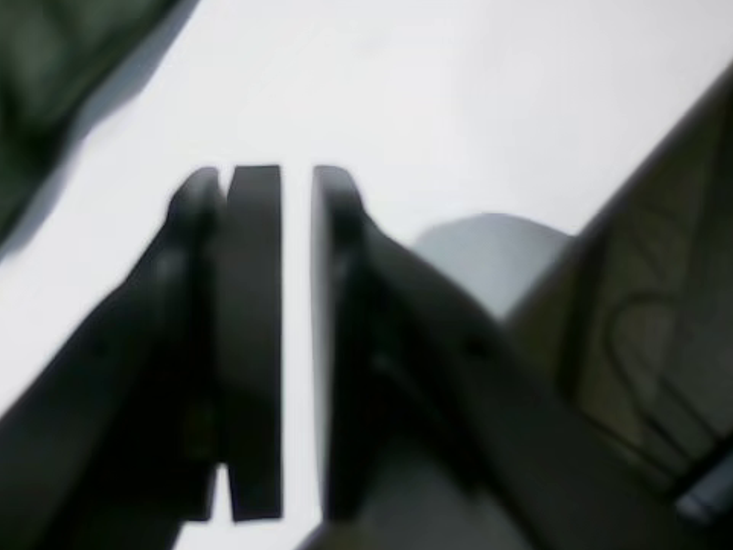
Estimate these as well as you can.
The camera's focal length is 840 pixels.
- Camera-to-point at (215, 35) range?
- Around 0.162 meters.
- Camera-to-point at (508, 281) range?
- Around 0.127 meters.
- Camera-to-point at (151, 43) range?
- Around 0.172 meters.
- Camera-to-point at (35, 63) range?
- Around 0.183 meters.
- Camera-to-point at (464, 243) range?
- Around 0.130 meters.
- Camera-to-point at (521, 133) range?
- Around 0.126 meters.
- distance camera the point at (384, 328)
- The depth is 0.090 meters.
